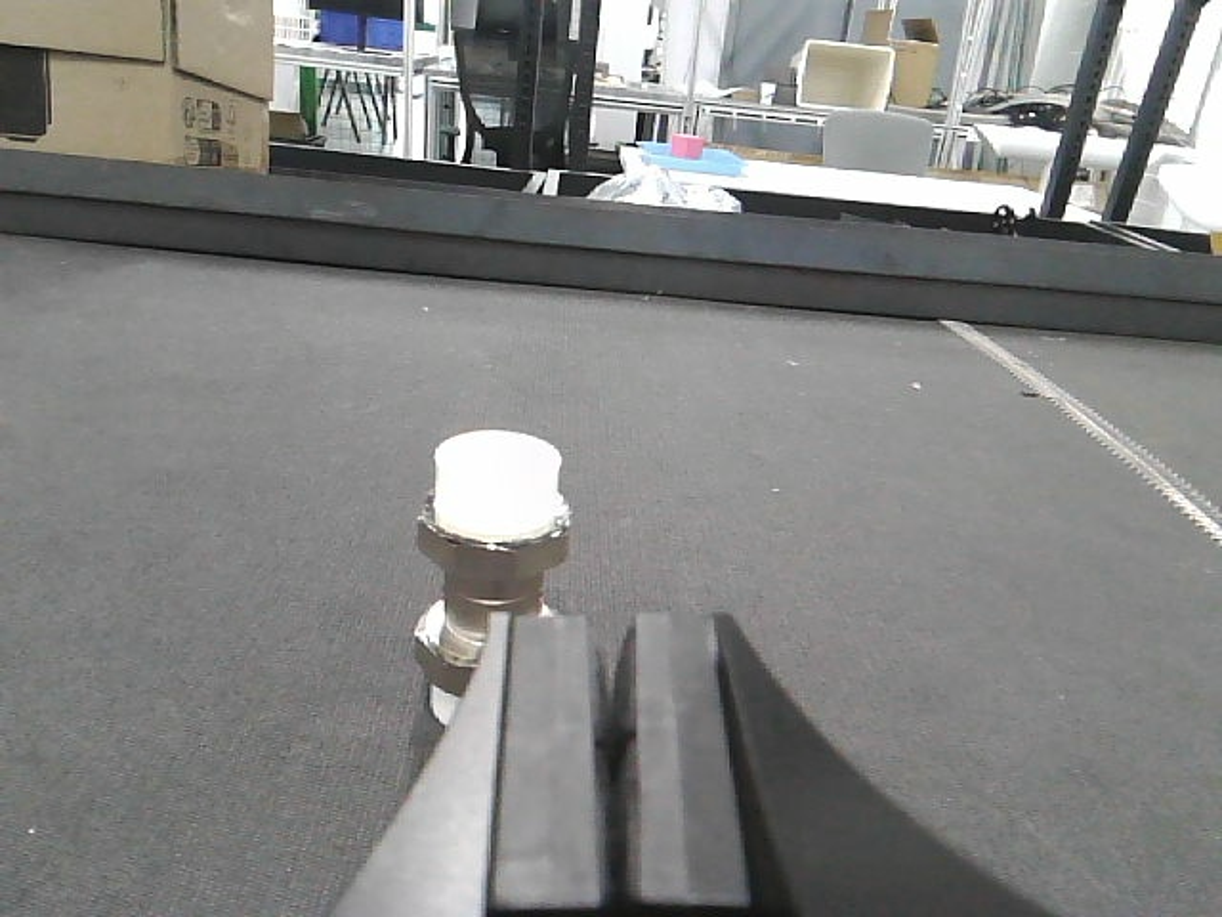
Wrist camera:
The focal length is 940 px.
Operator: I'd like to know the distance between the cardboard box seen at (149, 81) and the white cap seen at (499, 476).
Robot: Approximately 32 inches
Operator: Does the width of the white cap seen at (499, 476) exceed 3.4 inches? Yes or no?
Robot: No
